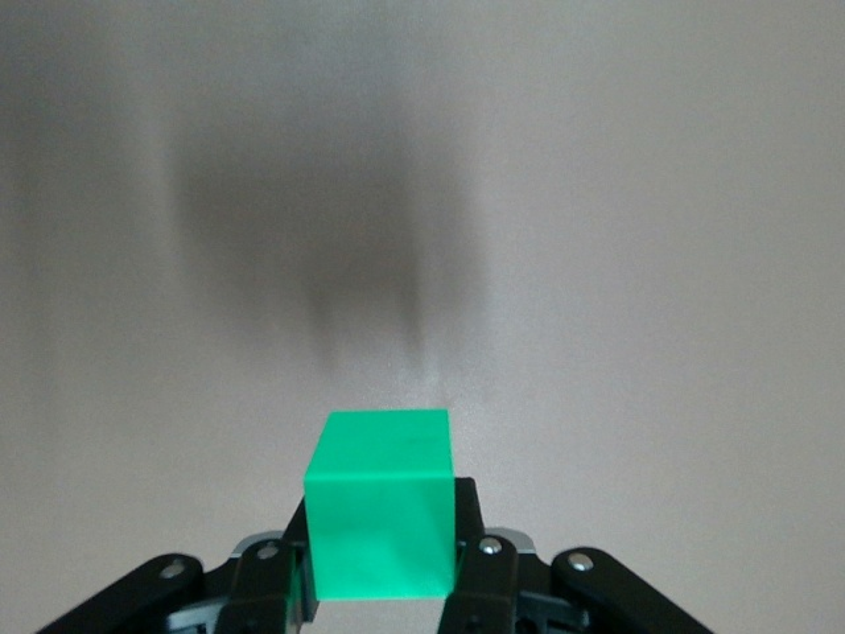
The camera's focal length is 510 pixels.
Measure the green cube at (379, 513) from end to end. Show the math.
Actual size ≈ 4.9 cm
Edge pixels: (377, 411), (381, 597)
Size in pixels = √((381 - 377)² + (597 - 411)²) = 186 px
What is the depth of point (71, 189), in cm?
23.3
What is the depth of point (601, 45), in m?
0.240
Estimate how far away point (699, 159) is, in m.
0.249
